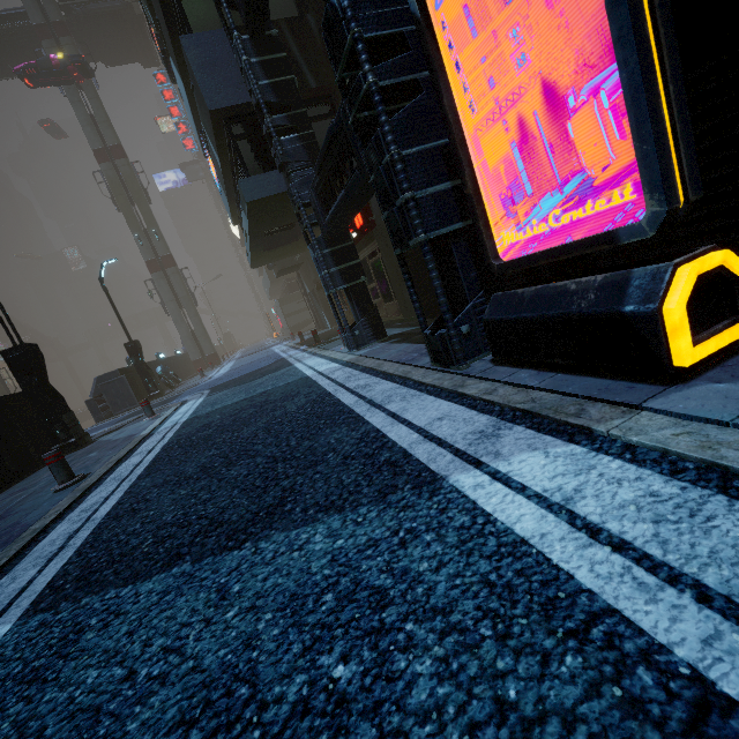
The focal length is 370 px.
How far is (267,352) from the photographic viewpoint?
73.5 ft

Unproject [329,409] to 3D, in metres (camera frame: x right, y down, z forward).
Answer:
(-0.50, 0.50, 4.63)

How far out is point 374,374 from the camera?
575cm

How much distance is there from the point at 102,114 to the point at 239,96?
3102 cm

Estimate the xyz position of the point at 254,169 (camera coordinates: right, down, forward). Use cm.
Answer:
(-277, -483, 891)

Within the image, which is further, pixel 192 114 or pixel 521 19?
pixel 192 114

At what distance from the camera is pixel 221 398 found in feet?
30.9

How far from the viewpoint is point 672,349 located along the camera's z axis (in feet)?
6.86

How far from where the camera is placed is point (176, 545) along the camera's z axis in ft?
8.54

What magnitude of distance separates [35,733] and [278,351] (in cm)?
1842

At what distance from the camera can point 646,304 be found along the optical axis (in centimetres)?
211

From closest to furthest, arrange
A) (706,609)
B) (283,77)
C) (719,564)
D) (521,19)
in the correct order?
(706,609) < (719,564) < (521,19) < (283,77)

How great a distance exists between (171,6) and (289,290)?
25.4 metres

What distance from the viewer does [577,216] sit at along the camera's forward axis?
454cm

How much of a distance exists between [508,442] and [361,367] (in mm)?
4484

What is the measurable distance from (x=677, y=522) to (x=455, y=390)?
7.38 feet

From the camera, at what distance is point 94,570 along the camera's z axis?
2.69m

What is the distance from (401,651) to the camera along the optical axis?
4.14ft

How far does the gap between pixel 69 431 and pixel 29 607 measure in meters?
9.21

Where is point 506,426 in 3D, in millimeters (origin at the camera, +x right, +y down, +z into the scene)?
(960, 401, 2592)

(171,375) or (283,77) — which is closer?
(283,77)

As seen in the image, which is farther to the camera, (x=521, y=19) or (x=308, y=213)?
(x=308, y=213)

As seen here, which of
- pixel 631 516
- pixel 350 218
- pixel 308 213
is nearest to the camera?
pixel 631 516
